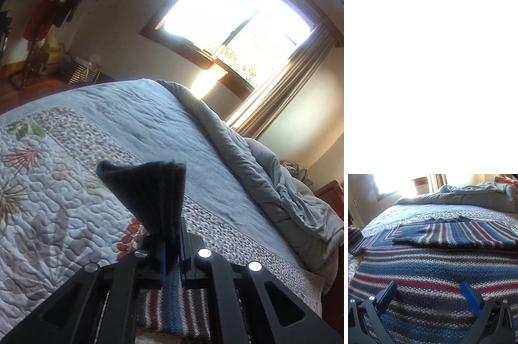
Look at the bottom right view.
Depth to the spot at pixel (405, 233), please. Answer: 24.2 centimetres
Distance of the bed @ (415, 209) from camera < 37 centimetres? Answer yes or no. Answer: no
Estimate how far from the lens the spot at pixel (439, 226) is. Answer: 23.9 centimetres
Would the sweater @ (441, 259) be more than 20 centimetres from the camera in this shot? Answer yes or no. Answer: no
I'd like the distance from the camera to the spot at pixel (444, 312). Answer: 8.0 centimetres
